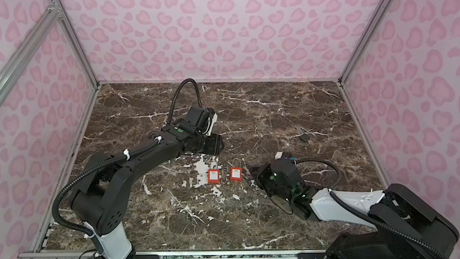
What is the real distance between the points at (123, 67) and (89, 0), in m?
0.33
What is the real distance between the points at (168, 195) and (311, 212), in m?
0.46
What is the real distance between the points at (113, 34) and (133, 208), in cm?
67.7
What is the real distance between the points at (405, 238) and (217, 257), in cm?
51.2
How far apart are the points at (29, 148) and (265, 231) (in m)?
0.79
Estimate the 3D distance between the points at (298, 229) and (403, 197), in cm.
41.6
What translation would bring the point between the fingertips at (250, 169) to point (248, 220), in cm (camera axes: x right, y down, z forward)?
-1.7, 14.7, -6.6
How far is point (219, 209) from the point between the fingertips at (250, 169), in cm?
17.0
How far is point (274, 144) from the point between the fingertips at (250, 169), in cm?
17.3
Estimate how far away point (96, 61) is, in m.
1.18
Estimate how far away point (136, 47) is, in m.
1.12
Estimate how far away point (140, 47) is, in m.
1.12
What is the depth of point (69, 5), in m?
0.97
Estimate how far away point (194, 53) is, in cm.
114.9
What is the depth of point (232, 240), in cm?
80.0
